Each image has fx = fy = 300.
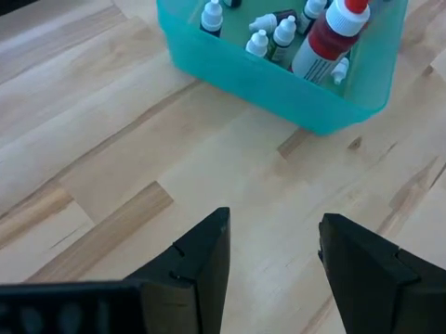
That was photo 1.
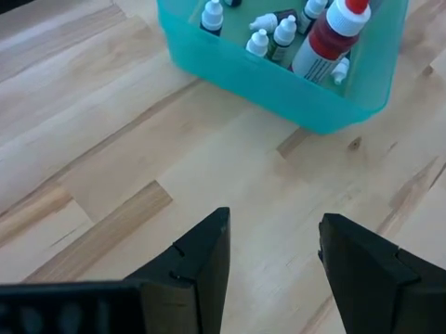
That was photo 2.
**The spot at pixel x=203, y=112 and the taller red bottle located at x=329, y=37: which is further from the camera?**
The spot at pixel x=203, y=112

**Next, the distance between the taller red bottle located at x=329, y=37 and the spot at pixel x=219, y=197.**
About 147 millimeters

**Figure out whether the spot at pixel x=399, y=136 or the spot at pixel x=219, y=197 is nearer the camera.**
The spot at pixel x=219, y=197

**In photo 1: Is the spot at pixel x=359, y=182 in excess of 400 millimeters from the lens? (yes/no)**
No

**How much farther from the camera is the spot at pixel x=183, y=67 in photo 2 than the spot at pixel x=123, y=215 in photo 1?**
37 millimeters

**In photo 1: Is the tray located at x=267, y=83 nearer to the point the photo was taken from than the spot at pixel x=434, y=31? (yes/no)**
Yes

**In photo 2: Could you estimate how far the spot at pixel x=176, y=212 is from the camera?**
About 238 millimeters

